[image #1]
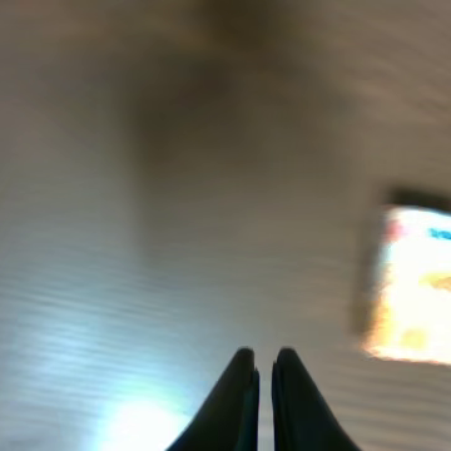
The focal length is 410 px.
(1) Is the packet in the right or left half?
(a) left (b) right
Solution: b
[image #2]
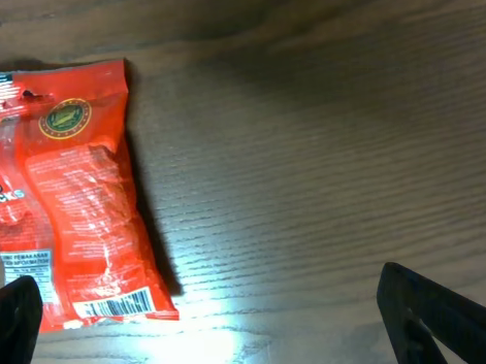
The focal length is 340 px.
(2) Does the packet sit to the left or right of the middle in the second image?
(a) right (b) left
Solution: b
